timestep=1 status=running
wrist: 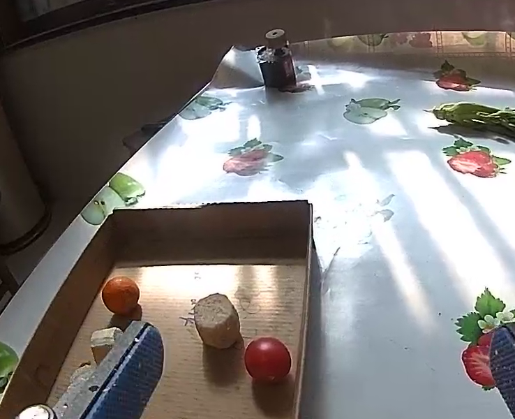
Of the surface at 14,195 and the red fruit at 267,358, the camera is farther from the surface at 14,195.
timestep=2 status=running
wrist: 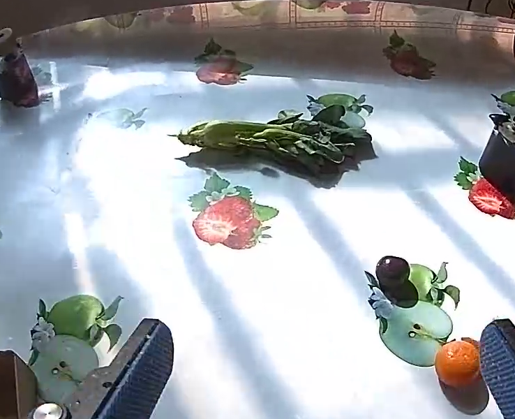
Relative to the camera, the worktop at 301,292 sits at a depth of 0.315 meters.
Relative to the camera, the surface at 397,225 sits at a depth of 0.359 meters.
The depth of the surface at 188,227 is 0.359 meters.
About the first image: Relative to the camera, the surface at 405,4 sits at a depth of 1.131 meters.
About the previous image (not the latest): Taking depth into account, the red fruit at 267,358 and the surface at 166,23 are 1.383 meters apart.
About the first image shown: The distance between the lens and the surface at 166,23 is 1.379 meters.
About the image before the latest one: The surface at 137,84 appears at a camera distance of 1.554 meters.
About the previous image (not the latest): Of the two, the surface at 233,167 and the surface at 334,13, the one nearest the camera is the surface at 233,167.
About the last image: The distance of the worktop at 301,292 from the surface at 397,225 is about 0.110 meters.
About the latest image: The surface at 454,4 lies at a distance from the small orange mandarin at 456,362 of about 1.293 meters.
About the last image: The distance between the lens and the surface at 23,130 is 0.460 meters.
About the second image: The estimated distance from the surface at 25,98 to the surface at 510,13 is 1.427 meters.
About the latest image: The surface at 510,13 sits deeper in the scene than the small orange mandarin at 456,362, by 0.915 meters.
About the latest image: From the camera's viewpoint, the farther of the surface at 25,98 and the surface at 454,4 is the surface at 454,4.
